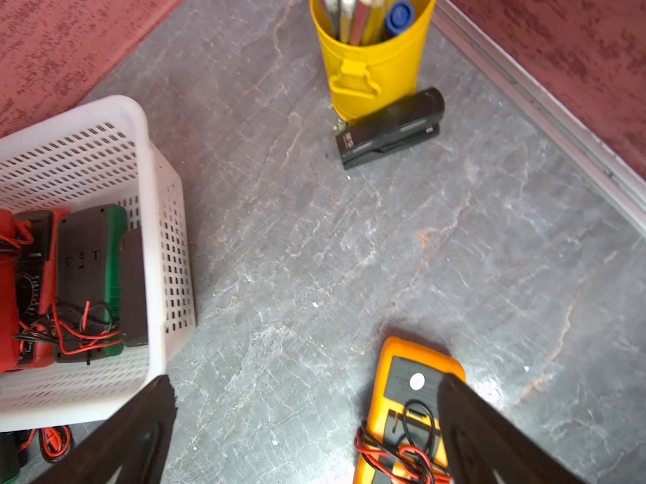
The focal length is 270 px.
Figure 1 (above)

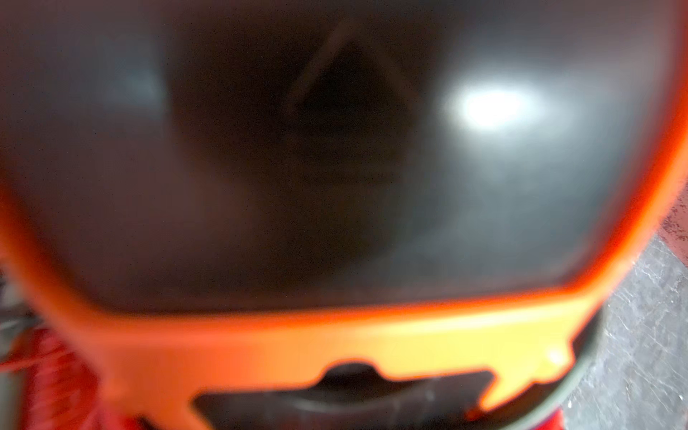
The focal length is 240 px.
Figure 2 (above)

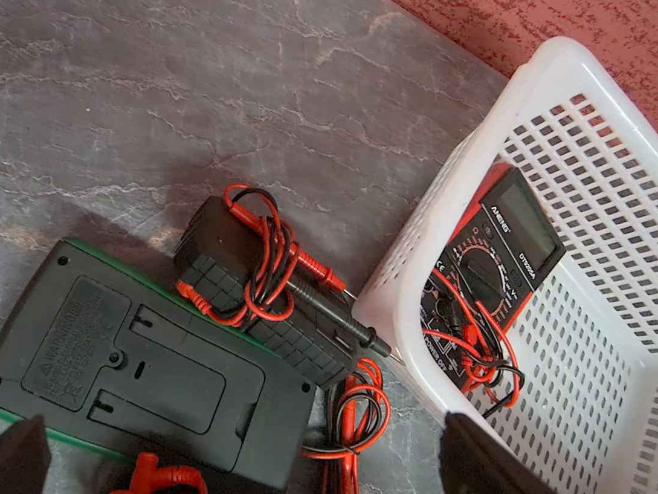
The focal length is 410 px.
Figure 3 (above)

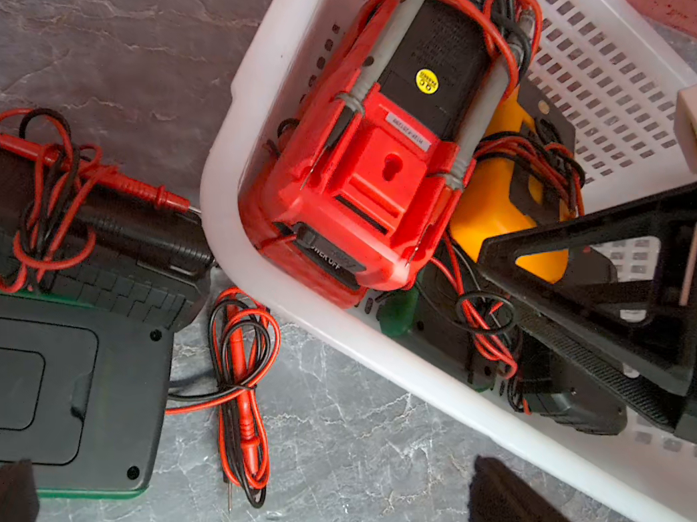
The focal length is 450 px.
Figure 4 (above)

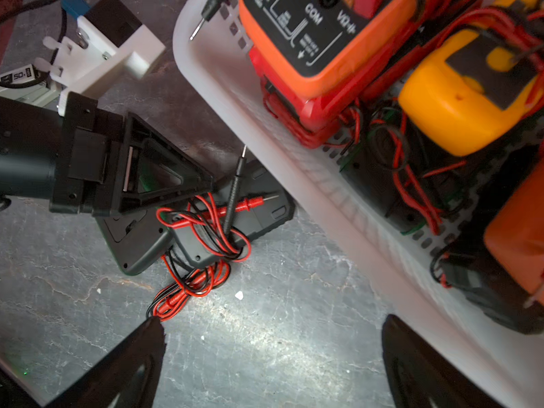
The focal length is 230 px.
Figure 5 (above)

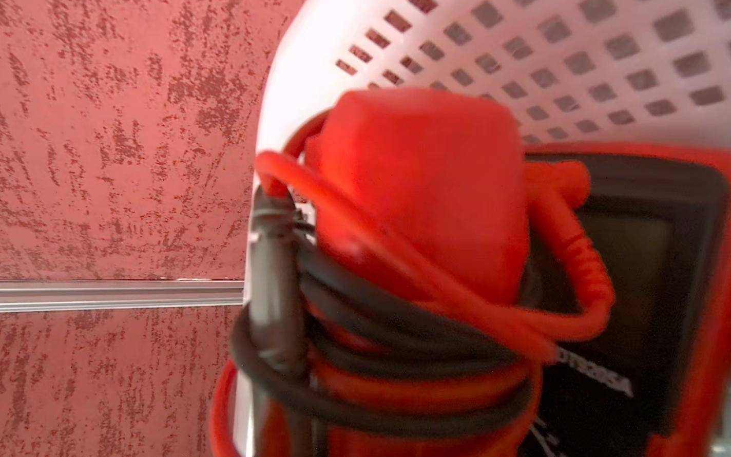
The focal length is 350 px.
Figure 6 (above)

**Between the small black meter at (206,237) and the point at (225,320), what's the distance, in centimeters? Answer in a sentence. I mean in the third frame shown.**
distance from the small black meter at (206,237) to the point at (225,320) is roughly 4.2 cm

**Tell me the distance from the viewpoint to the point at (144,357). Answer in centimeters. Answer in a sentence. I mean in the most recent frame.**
The distance between the lens and the point at (144,357) is 57.2 cm.

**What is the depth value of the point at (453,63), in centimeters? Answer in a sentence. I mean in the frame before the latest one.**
The point at (453,63) appears at a camera distance of 14.0 cm.

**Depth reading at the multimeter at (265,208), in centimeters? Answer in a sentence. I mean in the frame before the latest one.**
Relative to the camera, the multimeter at (265,208) sits at a depth of 21.9 cm.

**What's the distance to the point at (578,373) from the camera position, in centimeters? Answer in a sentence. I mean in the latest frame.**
Relative to the camera, the point at (578,373) sits at a depth of 9.2 cm.

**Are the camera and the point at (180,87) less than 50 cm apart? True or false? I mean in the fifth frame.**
True

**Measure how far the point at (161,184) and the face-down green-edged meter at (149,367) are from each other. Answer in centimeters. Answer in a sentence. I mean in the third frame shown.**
The actual distance between the point at (161,184) and the face-down green-edged meter at (149,367) is close to 10.9 cm.

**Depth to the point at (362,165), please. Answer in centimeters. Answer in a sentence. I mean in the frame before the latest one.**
Seen from the camera, the point at (362,165) lies at a depth of 18.9 cm.

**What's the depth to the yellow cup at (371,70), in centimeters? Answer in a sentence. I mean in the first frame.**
The yellow cup at (371,70) has a depth from the camera of 21.2 cm.

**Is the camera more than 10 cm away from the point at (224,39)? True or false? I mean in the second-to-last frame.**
True

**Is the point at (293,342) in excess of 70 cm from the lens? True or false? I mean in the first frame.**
False

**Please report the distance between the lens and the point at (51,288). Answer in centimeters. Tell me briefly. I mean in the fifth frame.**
The scene depth at the point at (51,288) is 31.1 cm.

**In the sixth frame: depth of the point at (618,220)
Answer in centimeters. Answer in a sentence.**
Seen from the camera, the point at (618,220) lies at a depth of 8.9 cm.

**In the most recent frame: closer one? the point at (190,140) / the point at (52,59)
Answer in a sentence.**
Of the point at (52,59) and the point at (190,140), the one nearer the lens is the point at (52,59).

